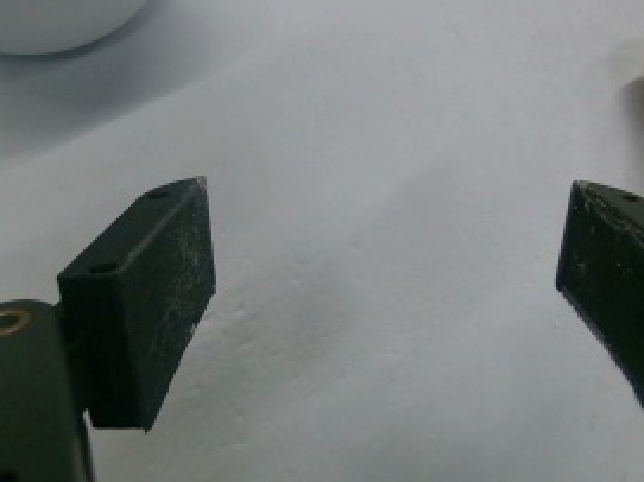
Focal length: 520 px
1. From the camera's point of view, is the spot at (x=533, y=127) or the spot at (x=305, y=478) farther away?
(a) the spot at (x=305, y=478) (b) the spot at (x=533, y=127)
(b)
2. From the camera's point of view, is the spot at (x=305, y=433) or the spot at (x=203, y=259) farther away?
(a) the spot at (x=305, y=433) (b) the spot at (x=203, y=259)
(a)
3. From the camera's point of view, is the spot at (x=36, y=383) or the spot at (x=193, y=421) farther away?
(a) the spot at (x=36, y=383) (b) the spot at (x=193, y=421)
(b)
4. How far does the camera sit from the spot at (x=638, y=447)?
(a) 13.6 centimeters (b) 8.6 centimeters
(a)
5. Estimate the real-world distance between the spot at (x=193, y=421) and the spot at (x=36, y=383).
(a) 3.7 centimeters (b) 7.4 centimeters (c) 1.9 centimeters
(b)
